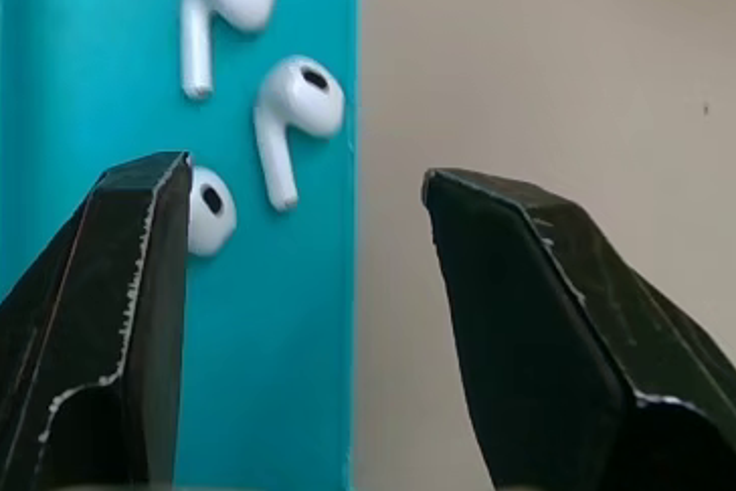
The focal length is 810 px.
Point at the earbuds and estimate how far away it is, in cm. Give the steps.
Location: (269, 81)
Opposite edges: (262, 171), (323, 68)
Apparent size = √((323 − 262)² + (171 − 68)²) = 120 px
Actual size ≈ 2.5 cm
Distance = focal length × actual size / apparent size = 810 × 2.5 / 120 = 16.9 cm
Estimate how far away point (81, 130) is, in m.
0.16
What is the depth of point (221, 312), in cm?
16.9
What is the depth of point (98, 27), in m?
0.17
